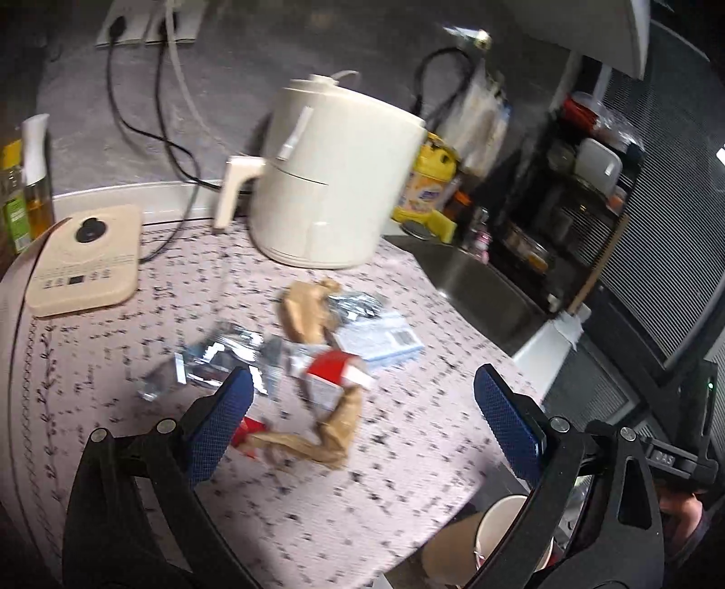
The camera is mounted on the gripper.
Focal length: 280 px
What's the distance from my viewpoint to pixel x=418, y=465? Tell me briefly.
22.0 centimeters or so.
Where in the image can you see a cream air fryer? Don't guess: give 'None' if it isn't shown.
x=335, y=181
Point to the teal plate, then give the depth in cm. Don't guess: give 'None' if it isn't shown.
None
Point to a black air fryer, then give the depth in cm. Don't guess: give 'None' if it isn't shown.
None
